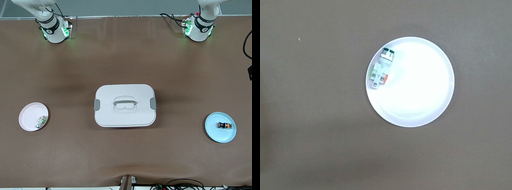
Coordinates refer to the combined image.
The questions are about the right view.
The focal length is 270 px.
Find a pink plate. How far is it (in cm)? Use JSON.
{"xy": [420, 93], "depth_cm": 58.1}
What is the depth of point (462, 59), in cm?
56.9
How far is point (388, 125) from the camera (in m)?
0.600
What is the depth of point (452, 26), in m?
0.557
